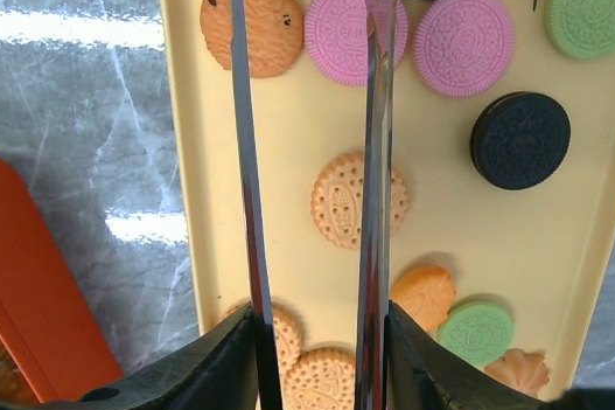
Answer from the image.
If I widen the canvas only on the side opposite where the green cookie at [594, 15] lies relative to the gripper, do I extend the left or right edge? left
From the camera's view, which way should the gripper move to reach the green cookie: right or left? right
